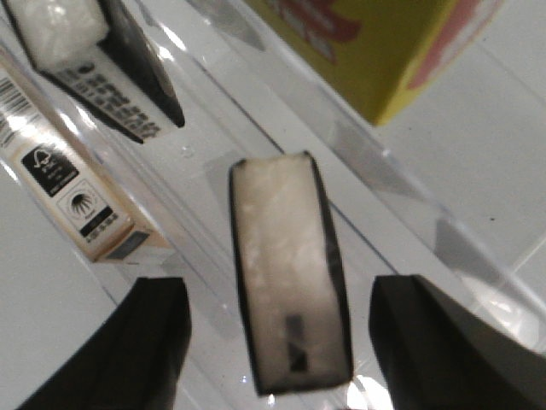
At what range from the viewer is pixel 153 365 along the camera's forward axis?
0.08 m

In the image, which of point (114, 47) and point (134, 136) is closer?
point (114, 47)

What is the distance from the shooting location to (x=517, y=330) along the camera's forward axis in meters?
0.24

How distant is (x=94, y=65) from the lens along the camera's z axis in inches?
4.92

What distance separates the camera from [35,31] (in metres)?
0.12

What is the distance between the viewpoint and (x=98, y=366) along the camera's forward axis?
7.8cm

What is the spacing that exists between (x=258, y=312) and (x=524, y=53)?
262 mm

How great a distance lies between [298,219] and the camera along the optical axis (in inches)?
4.03

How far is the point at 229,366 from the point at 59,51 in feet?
0.61

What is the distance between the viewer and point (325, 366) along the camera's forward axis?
96mm

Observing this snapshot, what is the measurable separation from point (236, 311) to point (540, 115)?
0.718 feet

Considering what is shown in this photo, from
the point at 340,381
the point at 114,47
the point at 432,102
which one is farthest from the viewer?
the point at 432,102

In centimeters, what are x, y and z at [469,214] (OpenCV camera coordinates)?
(11.8, 1.2, 25.0)

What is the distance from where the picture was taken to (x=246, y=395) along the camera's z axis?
0.777ft

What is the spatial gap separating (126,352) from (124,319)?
1.1cm

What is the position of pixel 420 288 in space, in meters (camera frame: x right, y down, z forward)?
(0.037, 0.023, 0.104)

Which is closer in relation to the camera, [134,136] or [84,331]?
[134,136]

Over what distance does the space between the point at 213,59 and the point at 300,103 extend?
0.210 ft

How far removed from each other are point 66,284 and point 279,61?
0.622 ft

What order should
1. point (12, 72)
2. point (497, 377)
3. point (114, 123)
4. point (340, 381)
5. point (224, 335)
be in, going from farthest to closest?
point (224, 335) → point (12, 72) → point (114, 123) → point (340, 381) → point (497, 377)

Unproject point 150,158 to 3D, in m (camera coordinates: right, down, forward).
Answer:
(-0.074, -0.023, 0.260)

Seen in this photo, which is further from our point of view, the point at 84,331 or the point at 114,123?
the point at 84,331

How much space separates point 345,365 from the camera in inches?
3.81
